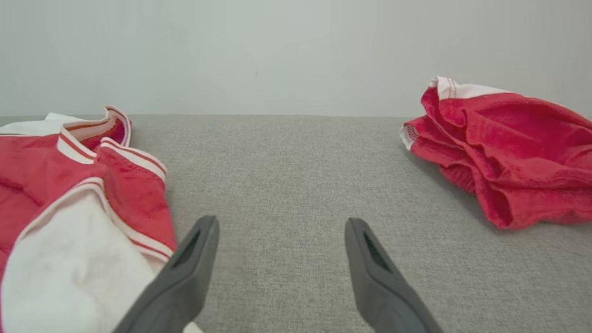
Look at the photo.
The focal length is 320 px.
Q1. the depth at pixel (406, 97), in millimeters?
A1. About 691 millimeters

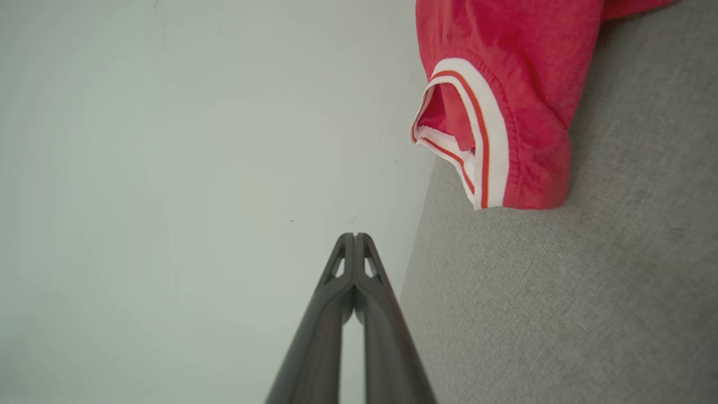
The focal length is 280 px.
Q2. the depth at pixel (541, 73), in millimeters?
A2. About 118 millimeters

